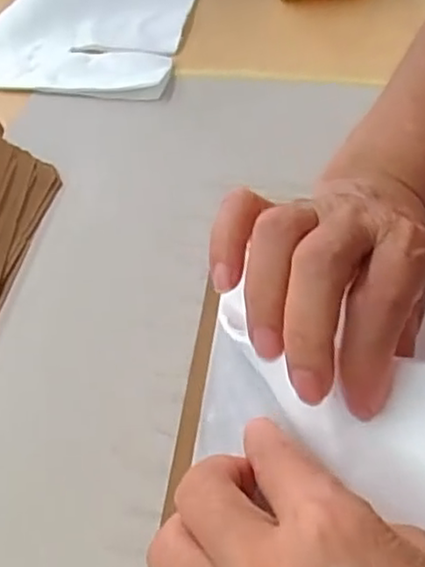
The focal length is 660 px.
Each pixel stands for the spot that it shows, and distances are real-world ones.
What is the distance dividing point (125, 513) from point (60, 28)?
431 millimetres

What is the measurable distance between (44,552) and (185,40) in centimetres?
41.6

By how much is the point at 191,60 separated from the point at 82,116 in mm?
109

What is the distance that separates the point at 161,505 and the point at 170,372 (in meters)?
0.06

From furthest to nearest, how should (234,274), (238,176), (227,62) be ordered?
1. (227,62)
2. (238,176)
3. (234,274)

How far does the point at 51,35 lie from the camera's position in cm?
55.2

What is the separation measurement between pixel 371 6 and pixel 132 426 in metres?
0.47

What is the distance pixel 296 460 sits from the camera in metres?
0.24

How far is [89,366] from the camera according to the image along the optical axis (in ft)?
1.08

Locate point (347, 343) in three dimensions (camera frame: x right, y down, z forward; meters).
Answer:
(0.047, 0.020, 0.250)

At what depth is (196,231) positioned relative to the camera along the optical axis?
15.82 inches

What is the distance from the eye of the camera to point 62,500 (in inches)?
11.31

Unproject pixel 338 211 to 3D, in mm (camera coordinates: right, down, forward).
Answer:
(50, -30, 273)

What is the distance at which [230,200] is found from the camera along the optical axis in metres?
0.27

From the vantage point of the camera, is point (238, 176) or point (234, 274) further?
point (238, 176)

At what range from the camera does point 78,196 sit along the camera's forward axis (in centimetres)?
41.7

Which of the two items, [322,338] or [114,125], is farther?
[114,125]

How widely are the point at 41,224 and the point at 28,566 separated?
19.1 cm

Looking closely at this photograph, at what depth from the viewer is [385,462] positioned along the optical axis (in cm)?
25.9

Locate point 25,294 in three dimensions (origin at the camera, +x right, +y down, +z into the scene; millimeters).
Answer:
(-101, 6, 357)

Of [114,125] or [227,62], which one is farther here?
[227,62]

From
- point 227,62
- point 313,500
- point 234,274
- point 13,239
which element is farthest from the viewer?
point 227,62

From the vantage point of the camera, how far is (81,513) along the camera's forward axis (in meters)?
0.28
